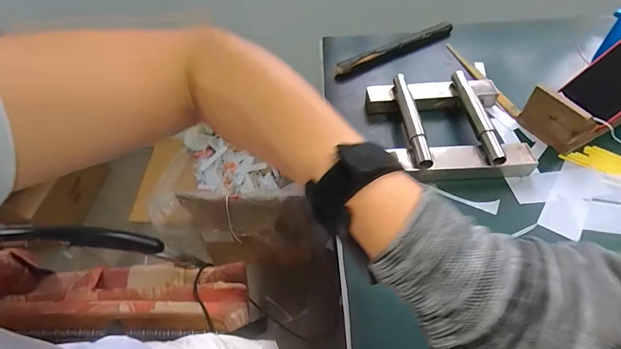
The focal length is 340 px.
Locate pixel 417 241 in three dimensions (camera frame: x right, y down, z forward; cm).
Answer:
(5.0, 3.2, 16.1)

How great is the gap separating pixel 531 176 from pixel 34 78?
0.523m

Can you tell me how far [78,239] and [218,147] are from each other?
0.582 m

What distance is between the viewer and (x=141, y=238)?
0.553 metres

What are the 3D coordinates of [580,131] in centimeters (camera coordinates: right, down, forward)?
(34.8, -5.6, 44.1)

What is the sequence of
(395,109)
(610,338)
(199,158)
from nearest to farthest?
(610,338) → (395,109) → (199,158)

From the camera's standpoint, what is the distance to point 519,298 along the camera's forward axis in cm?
14.6

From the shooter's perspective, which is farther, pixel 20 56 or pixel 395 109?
pixel 395 109

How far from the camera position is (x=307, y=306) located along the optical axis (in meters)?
1.055

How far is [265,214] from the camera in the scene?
2.751ft

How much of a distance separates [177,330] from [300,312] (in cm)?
58.0

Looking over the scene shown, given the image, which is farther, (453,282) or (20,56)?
(20,56)

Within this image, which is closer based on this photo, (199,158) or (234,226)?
(234,226)

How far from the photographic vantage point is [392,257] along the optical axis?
0.536 ft

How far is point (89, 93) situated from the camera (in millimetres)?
247

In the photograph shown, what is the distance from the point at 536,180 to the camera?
448 millimetres

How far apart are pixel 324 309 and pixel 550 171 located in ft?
2.430

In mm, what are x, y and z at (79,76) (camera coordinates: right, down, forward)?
(-154, -66, 228)

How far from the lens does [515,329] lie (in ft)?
0.465

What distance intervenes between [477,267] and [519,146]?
0.372 m

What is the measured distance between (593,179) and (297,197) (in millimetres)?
543

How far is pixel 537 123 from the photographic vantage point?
0.481 metres

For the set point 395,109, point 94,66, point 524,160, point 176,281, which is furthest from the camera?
point 176,281
